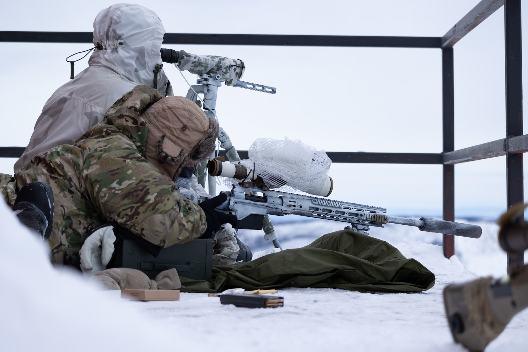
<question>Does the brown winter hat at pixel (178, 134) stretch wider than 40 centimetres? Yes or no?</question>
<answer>no</answer>
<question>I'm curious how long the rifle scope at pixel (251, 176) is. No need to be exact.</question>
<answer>42 centimetres</answer>
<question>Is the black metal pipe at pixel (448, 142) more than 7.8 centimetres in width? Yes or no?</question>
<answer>no</answer>
